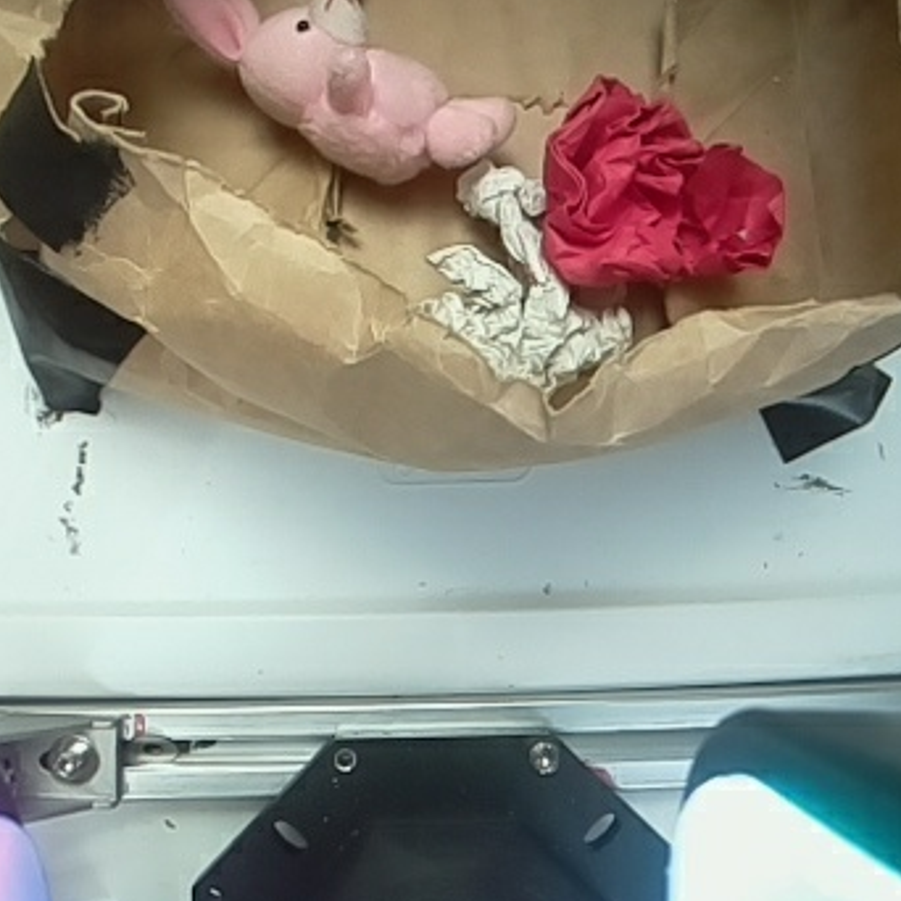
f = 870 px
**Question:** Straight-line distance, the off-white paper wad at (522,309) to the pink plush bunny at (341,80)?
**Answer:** Around 0.081 m, point to point.

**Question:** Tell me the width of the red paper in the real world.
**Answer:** About 0.063 m across.

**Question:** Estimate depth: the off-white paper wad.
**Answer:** About 0.237 m.

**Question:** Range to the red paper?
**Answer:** It's about 0.226 m away.

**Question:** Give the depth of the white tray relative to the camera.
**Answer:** Depth: 0.268 m.

